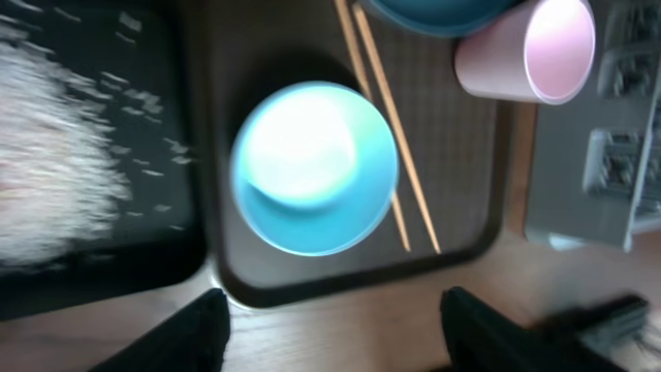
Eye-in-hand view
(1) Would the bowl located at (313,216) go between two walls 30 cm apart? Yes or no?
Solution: Yes
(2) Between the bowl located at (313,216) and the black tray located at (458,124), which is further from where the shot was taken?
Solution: The black tray
